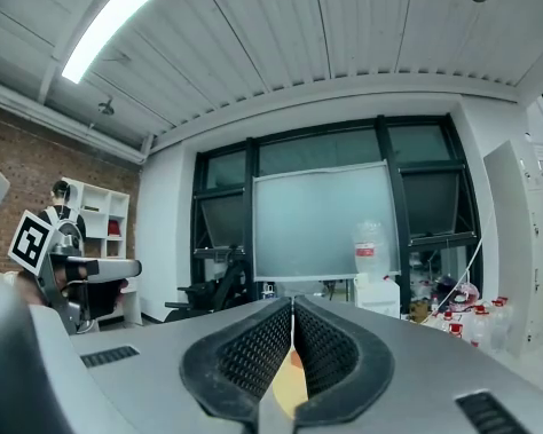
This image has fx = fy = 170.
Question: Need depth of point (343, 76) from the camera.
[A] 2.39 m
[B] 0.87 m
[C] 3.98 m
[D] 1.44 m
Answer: [D]

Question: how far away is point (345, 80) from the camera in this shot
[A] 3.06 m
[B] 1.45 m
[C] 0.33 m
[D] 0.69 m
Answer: [B]

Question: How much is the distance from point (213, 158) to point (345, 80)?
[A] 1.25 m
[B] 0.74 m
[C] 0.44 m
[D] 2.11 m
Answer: [D]

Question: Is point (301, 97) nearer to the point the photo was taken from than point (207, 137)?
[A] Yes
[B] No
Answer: [A]

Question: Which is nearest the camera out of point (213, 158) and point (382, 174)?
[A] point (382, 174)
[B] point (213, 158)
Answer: [A]

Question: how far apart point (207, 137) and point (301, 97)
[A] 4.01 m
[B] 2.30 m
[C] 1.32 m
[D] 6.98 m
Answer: [C]

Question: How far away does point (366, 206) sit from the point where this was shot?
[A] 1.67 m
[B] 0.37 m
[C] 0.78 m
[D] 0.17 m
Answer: [A]

